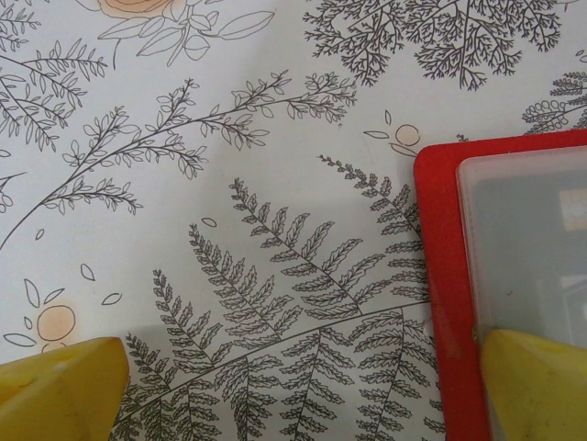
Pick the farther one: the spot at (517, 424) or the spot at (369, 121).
spot at (369, 121)
